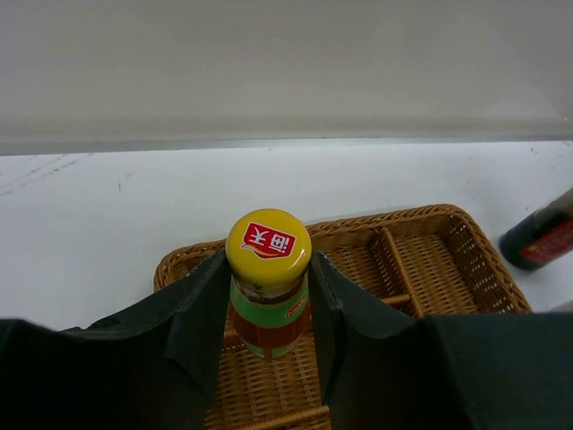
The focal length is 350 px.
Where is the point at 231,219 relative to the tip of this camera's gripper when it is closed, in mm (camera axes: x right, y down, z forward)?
(-62, -17, 331)

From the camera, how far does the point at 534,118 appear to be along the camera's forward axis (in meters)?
0.618

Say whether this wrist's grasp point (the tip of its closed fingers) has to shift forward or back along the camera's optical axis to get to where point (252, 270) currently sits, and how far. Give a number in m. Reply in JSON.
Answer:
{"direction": "back", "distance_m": 0.021}

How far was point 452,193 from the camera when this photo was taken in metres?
0.542

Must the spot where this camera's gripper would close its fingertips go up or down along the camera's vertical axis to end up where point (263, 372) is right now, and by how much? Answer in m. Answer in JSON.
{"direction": "down", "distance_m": 0.149}

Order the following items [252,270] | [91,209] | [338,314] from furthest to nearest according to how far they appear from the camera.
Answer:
1. [91,209]
2. [252,270]
3. [338,314]

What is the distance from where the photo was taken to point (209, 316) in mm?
104

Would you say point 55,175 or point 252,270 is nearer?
point 252,270

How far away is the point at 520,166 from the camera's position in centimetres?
58.9

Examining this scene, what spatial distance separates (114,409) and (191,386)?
0.108 feet

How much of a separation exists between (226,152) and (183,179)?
0.080 metres

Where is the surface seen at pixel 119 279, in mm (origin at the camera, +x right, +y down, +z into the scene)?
(-195, 72, 422)

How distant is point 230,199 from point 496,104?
1.534 feet

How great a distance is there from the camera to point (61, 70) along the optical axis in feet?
1.426

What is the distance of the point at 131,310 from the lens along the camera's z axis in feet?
0.280

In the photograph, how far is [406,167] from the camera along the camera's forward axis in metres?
0.562

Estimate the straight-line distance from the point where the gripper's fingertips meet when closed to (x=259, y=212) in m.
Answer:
0.022

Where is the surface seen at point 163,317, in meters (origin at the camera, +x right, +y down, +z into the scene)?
(-0.026, 0.022, 0.078)

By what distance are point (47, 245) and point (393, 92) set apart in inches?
20.72

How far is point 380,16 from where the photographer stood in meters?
0.420

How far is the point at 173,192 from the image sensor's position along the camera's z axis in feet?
1.624

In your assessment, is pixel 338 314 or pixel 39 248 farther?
pixel 39 248

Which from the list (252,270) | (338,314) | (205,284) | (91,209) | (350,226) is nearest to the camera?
(338,314)

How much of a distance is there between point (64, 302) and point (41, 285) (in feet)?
0.125

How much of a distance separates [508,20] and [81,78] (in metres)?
0.556

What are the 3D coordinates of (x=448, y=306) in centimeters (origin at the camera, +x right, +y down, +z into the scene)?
(21.2, 10.9, 43.8)

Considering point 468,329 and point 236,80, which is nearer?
point 468,329
